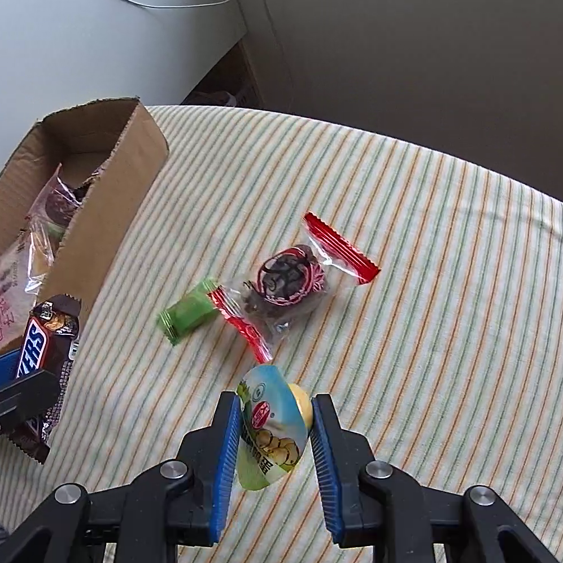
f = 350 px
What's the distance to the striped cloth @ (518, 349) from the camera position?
~153 millimeters
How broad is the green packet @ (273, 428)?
~20 millimeters
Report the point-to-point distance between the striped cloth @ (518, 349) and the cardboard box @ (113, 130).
~348 millimeters
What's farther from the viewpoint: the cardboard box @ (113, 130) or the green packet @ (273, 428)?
The cardboard box
